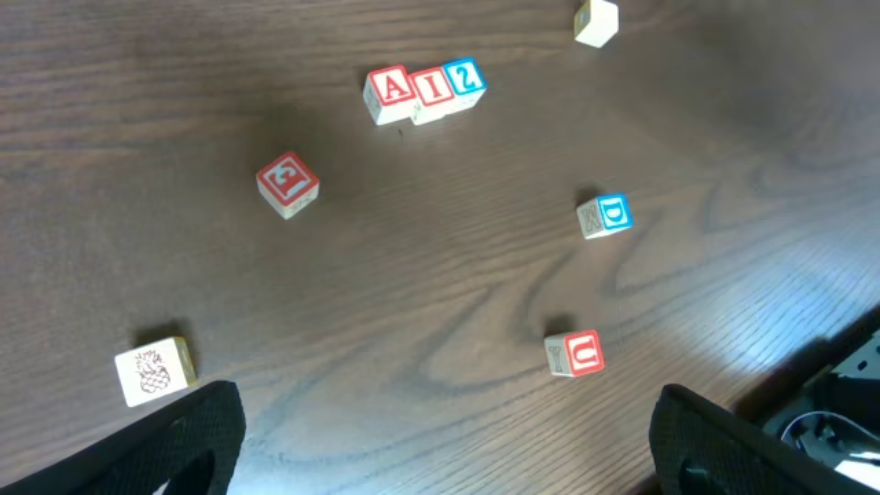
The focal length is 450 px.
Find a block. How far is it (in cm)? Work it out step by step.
Pixel: (154, 369)
Edge pixels: (146, 345), (163, 394)
Size in pixels = sqrt((163 - 146)^2 + (394 - 345)^2) = 52 px
True size: about 3.0 cm
Depth = focal length * true size / size in pixels = 450 * 3.0 / 52 = 26.0 cm
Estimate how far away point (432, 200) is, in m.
0.360
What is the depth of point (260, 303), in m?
0.305
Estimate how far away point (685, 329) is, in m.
0.410
